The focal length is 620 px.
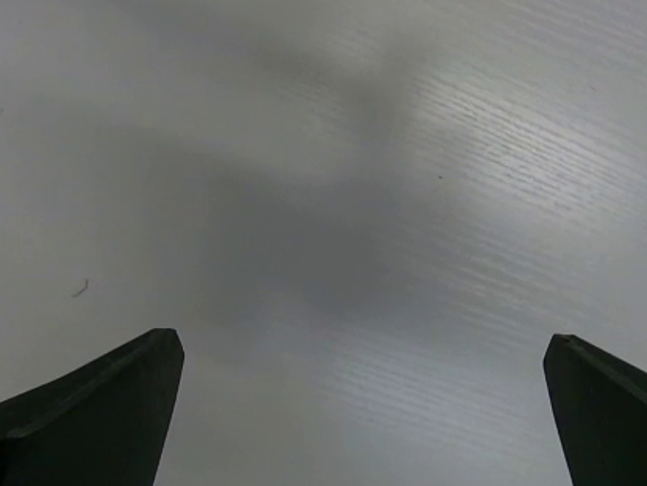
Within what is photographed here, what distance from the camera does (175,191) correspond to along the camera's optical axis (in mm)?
260

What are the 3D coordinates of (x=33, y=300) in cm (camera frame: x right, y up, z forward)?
(-12.7, -2.5, 27.7)

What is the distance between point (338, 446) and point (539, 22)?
0.200 metres

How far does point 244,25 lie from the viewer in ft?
0.797

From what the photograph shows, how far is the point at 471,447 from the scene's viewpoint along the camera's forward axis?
0.275m

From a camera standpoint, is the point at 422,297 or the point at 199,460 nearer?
the point at 422,297

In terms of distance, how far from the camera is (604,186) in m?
0.244

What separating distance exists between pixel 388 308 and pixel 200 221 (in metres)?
0.087

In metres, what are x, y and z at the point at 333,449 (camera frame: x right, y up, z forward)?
(0.005, -0.095, 0.282)

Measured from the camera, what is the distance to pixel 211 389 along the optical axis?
0.919ft

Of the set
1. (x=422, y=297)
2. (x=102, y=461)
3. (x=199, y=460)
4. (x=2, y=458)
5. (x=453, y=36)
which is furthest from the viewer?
(x=199, y=460)

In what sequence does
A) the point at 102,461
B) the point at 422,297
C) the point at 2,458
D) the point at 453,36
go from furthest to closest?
the point at 422,297
the point at 453,36
the point at 102,461
the point at 2,458

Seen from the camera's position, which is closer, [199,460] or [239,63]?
[239,63]

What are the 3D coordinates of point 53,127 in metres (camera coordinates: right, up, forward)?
(-0.109, 0.047, 0.259)

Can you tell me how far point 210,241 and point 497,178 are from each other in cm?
12.2

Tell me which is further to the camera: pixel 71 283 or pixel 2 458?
pixel 71 283

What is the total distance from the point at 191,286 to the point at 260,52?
10.2 centimetres

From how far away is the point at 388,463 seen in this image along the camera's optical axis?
11.06 inches

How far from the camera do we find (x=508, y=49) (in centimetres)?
23.6

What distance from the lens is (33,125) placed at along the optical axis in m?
0.260

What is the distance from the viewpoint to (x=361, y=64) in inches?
9.53

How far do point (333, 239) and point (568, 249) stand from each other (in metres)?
0.098

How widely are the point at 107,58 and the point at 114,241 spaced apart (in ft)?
0.244
